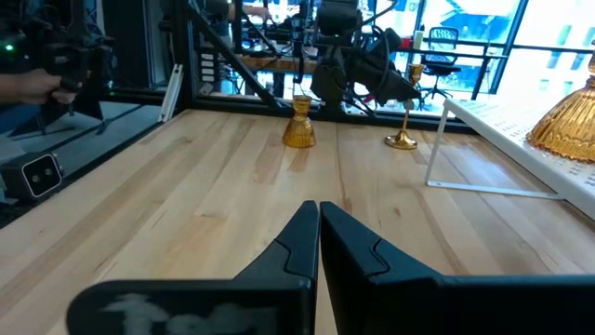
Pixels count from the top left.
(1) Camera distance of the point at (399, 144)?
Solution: It's 618mm away.
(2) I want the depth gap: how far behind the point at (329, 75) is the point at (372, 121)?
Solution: Close to 236mm.
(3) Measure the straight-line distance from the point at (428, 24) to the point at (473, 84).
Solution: I'd say 810mm.
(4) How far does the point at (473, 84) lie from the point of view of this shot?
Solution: 3214mm.
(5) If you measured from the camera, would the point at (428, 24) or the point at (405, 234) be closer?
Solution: Going with the point at (405, 234).
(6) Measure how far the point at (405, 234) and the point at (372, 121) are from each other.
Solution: About 422mm apart.
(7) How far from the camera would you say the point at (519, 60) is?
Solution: About 3152mm from the camera.
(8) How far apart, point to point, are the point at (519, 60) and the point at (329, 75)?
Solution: Estimated: 3647mm.
